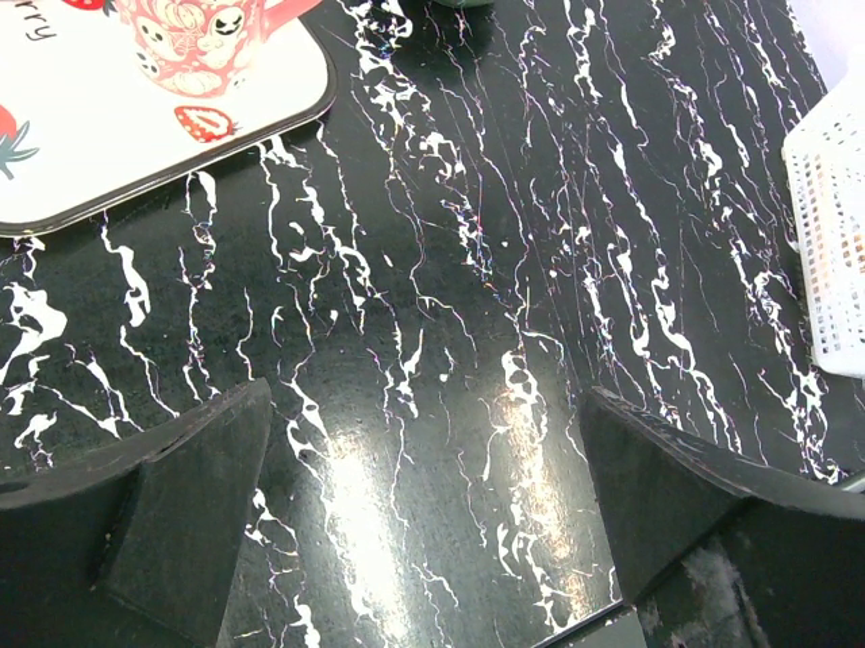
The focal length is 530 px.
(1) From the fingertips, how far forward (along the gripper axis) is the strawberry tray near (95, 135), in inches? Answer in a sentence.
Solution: The forward distance from the fingertips along the gripper's axis to the strawberry tray near (95, 135) is 9.0in.
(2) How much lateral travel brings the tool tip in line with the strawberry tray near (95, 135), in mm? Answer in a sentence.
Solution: The side offset from the fingertips to the strawberry tray near (95, 135) works out to 217mm to the left.
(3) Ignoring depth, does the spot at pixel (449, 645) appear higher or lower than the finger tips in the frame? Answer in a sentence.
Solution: In the frame, the spot at pixel (449, 645) appears lower than the finger tips.
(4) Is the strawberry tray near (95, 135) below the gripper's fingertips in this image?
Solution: No.
